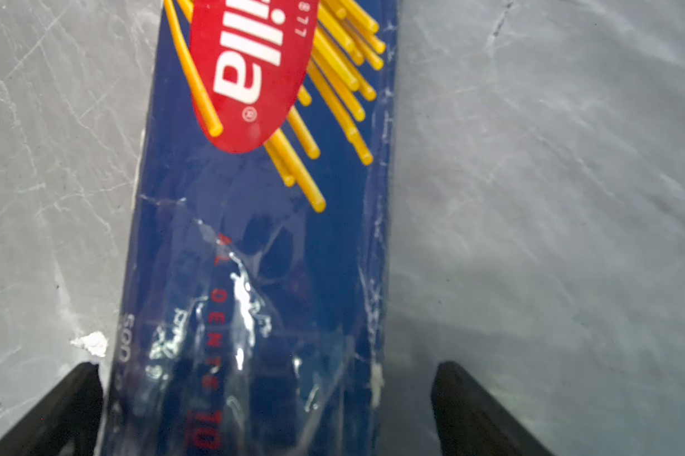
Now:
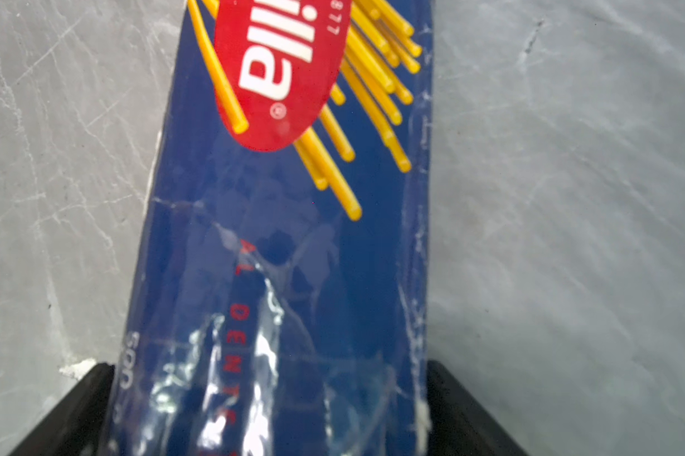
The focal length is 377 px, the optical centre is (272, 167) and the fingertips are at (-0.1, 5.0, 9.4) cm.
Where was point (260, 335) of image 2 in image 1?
[237, 315]
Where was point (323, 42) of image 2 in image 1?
[291, 45]
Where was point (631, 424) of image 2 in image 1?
[569, 373]
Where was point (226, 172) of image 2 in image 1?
[204, 172]
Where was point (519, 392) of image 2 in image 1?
[473, 349]
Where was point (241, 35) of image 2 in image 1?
[214, 40]
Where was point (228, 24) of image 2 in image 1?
[202, 29]
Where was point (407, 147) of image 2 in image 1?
[370, 142]
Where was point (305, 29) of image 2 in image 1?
[274, 33]
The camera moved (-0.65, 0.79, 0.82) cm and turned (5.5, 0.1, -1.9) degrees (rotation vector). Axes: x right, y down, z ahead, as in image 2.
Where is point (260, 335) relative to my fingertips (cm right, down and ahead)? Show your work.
Same point in image 1: (237, 315)
Lens distortion: small
Without the rotation = (237, 315) rotated by (-5.5, -0.1, 1.9) degrees = (229, 357)
Disparity in x = 229 - 260 = -31 px
Pixels from centre = 229 - 272 = -43 px
Depth = (focal length * move right - pixels from centre * move ahead) / disparity = (377 * (-0.65) - (-43) * 0.82) / (-31) = (-245.05 - (-35.26)) / (-31) = -209.79 / (-31) = 6.8 cm
Right of the camera: about -0.2 cm
Down from the camera: about 2.8 cm
Offset = (right, down, depth) - fingertips = (-0.2, 2.8, 6.8) - (-0.1, 5.0, 9.4) = (-0.1, -2.2, -2.6) cm
Is that point where the fingertips would close? no
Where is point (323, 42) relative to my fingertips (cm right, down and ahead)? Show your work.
Same point in image 1: (291, 45)
Lens distortion: small
Without the rotation = (291, 45) rotated by (-5.5, -0.1, 1.9) degrees = (293, 85)
Disparity in y = 85 - 42 = 43 px
Pixels from centre = 85 - 167 = -82 px
Depth = (focal length * move down - pixels from centre * move ahead) / disparity = (377 * 0.79 - (-82) * 0.82) / 43 = (297.83 - (-67.24)) / 43 = 365.07 / 43 = 8.5 cm
Right of the camera: about 1.1 cm
Down from the camera: about -2.6 cm
Offset = (right, down, depth) - fingertips = (1.1, -2.6, 8.5) - (-0.1, 5.0, 9.4) = (1.2, -7.6, -0.9) cm
Is that point where the fingertips would close? no
